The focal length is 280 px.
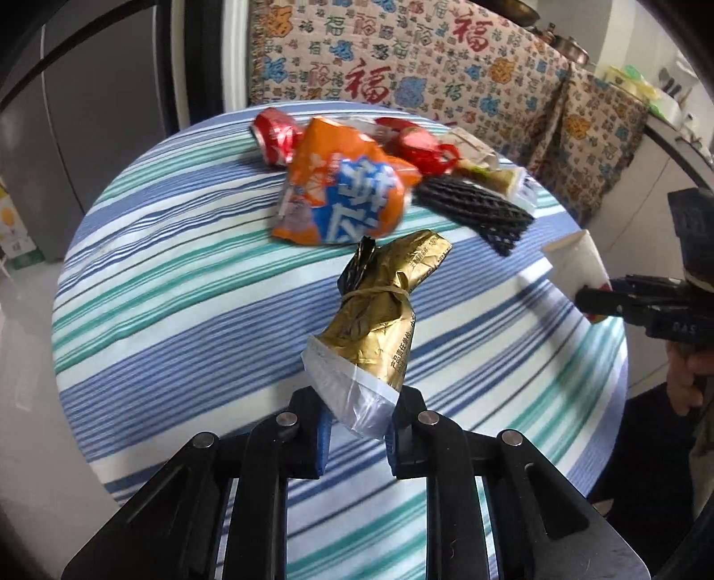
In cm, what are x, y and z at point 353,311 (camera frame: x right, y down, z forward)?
(0.0, 0.6, 10.6)

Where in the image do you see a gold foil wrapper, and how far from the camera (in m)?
(383, 308), 0.103 m

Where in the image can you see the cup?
(576, 263)

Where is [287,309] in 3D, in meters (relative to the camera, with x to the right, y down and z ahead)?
(-0.047, 0.010, 0.188)

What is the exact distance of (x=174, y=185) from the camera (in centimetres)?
25.2

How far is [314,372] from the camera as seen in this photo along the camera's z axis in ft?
0.308

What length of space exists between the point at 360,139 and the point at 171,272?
183 mm

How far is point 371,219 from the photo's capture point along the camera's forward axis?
20.2 centimetres

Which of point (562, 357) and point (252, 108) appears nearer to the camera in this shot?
point (562, 357)

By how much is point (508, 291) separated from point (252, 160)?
32.7 centimetres

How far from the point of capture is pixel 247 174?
276 mm

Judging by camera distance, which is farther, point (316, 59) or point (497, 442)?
point (316, 59)

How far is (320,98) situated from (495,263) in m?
0.698

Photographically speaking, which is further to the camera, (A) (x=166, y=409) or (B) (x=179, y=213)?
(B) (x=179, y=213)

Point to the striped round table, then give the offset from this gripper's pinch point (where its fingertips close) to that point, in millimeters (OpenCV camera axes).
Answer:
(178, 286), offset (-138, -42, 54)

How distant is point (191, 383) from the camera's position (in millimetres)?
146

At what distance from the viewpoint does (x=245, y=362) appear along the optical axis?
0.161 metres

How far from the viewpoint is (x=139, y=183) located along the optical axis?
0.823 ft

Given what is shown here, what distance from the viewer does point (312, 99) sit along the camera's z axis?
637mm

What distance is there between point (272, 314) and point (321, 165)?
0.110 meters
